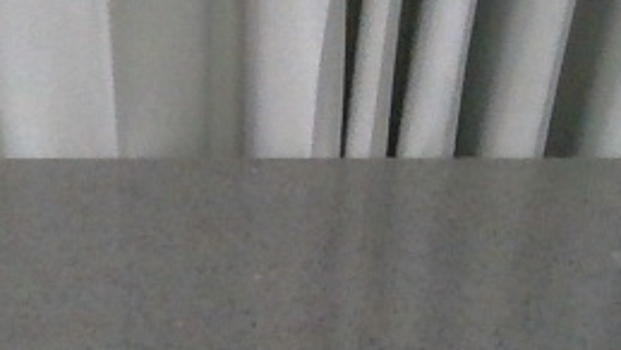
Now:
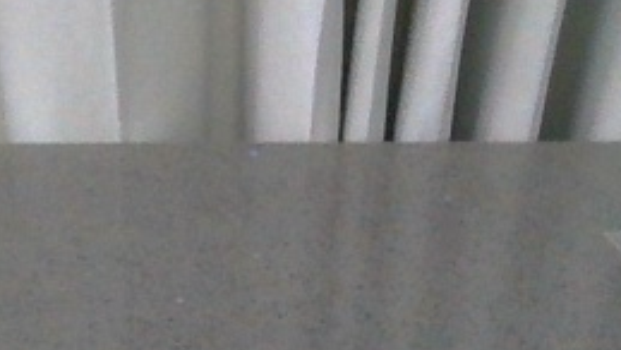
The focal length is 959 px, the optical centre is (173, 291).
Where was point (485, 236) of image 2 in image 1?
[490, 256]
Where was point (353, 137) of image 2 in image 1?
[356, 153]
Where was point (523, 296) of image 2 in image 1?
[530, 320]
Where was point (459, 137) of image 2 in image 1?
[463, 154]
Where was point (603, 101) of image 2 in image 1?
[609, 117]
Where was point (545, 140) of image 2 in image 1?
[551, 156]
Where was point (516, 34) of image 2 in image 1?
[522, 50]
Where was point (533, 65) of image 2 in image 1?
[539, 81]
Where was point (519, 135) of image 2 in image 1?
[524, 151]
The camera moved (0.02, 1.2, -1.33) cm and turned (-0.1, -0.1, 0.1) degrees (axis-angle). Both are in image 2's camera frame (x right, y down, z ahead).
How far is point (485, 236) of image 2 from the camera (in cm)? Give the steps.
Same point in image 1: (490, 256)
Lens distortion: small
Without the rotation = (490, 256) rotated by (0.1, 0.1, -0.1) degrees = (492, 254)
Shift in y = 254 - 236 = 18 px
Pixels from centre = 254 - 291 = -37 px
Depth = (focal length * move down - pixels from centre * move ahead) / shift = (959 * 1.2 - (-37) * (-1.33)) / 18 = (1150.8 - 49.21) / 18 = 1101.59 / 18 = 61.2 cm
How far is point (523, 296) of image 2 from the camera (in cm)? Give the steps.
Same point in image 1: (530, 320)
Lens distortion: small
Without the rotation = (530, 320) rotated by (0.1, 0.1, -0.1) degrees = (532, 318)
Shift in y = 318 - 296 = 22 px
Pixels from centre = 318 - 291 = 27 px
Depth = (focal length * move down - pixels from centre * move ahead) / shift = (959 * 1.2 - 27 * (-1.33)) / 22 = (1150.8 - (-35.91)) / 22 = 1186.71 / 22 = 53.9 cm
